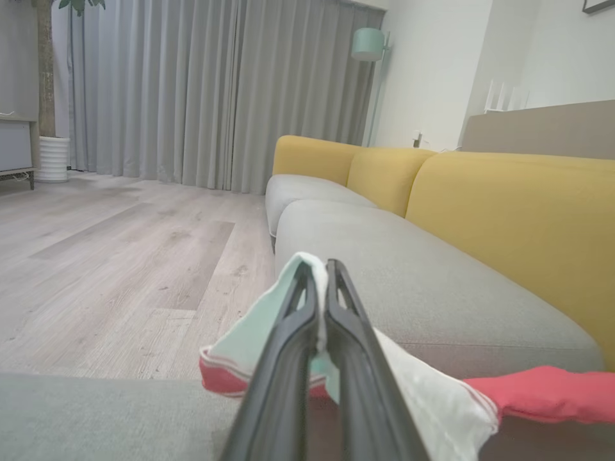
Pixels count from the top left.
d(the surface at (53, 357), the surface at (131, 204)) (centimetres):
177.0
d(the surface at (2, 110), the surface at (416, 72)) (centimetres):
310.7
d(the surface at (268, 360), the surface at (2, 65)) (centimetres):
338.3
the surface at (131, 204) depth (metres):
2.323
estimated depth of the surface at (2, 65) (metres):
2.286
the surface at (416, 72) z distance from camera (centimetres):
234.6
